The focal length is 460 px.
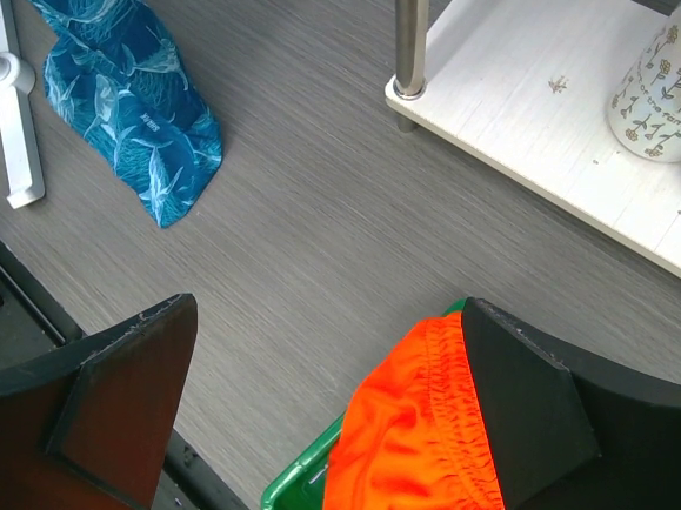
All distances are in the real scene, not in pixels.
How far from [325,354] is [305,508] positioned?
0.133 meters

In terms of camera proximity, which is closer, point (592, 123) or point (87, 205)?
point (592, 123)

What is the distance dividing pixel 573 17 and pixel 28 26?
655 mm

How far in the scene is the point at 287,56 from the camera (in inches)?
20.89

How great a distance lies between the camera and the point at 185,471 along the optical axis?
45.6 cm

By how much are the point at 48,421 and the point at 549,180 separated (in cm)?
39.9

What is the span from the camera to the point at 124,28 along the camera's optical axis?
0.332 meters

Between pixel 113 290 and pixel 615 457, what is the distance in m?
0.513

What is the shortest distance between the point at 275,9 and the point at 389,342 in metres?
0.414

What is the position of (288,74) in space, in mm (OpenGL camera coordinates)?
(-60, 207, -525)

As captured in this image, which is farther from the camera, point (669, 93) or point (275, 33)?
point (275, 33)

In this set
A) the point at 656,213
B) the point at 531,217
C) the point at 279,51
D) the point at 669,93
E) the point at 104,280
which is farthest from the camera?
the point at 279,51

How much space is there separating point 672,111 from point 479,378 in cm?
30.1

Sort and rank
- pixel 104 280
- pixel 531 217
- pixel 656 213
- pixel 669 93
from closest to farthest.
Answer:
pixel 669 93 < pixel 656 213 < pixel 531 217 < pixel 104 280

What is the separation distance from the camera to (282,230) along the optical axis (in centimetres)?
48.2

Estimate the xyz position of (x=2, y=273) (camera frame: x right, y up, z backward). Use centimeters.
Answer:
(-39.2, -2.1, -52.5)

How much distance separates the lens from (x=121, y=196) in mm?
518

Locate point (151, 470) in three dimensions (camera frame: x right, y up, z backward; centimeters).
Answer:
(-4.7, -5.4, -11.4)

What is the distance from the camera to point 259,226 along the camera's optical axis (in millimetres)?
487

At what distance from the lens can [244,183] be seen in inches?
19.72

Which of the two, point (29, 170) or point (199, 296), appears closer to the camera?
point (199, 296)

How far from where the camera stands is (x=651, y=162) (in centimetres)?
38.2

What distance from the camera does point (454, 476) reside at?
321 millimetres
